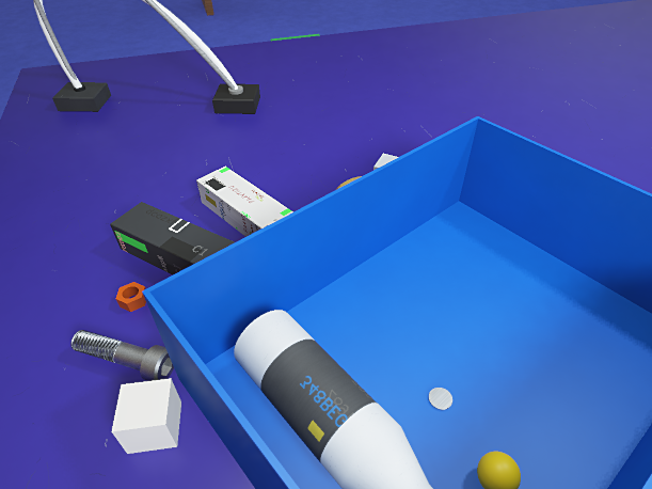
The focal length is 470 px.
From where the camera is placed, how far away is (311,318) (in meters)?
0.467

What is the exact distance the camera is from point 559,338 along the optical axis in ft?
1.464

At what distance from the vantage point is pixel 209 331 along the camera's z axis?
409mm

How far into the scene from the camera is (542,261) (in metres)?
0.522

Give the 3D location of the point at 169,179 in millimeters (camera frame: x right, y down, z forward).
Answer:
(-216, -89, 646)

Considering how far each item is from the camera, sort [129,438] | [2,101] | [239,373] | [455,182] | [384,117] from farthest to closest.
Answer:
[2,101]
[384,117]
[455,182]
[239,373]
[129,438]

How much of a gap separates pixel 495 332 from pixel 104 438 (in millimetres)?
360

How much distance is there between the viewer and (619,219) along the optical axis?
1.474ft

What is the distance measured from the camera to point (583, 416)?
1.277 ft

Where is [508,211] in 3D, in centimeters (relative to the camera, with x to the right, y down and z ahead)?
(21.6, -3.9, 54.9)

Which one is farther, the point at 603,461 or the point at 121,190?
the point at 121,190

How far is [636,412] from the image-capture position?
39.2 centimetres

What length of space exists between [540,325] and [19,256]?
0.571 m

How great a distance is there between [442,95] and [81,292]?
2.137 ft

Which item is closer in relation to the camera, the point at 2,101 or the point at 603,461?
the point at 603,461

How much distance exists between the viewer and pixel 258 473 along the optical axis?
302 millimetres

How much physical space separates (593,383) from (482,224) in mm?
220
